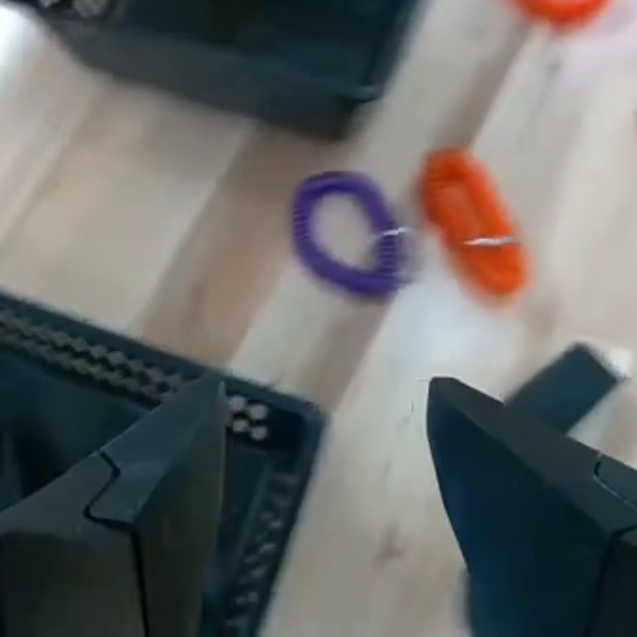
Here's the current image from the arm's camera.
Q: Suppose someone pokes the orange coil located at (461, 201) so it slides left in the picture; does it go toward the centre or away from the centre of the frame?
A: toward the centre
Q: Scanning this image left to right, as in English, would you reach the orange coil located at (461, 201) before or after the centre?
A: after
